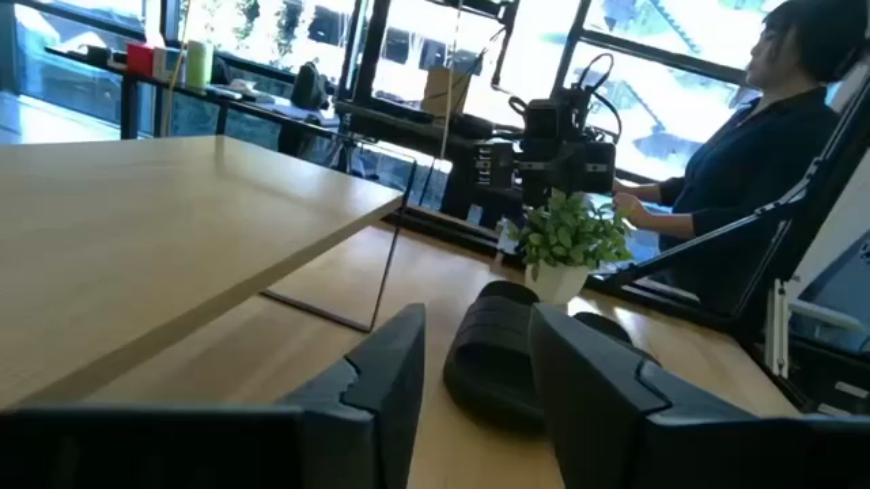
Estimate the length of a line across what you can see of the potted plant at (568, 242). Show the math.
Real size ≈ 11.0 cm
Edge pixels: (542, 206), (588, 271)
Size in pixels = √((588 − 542)² + (271 − 206)²) = 80 px
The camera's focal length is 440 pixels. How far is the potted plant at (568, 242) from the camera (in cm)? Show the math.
Distance from the camera = focal length × real size / size in pixels = 440 × 11.0 / 80 = 60.5 cm
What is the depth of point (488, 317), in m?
0.444
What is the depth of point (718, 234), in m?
0.699
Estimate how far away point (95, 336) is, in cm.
13.9
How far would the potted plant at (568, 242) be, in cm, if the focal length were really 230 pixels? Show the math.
Distance from the camera = focal length × real size / size in pixels = 230 × 11.0 / 80 = 31.6 cm
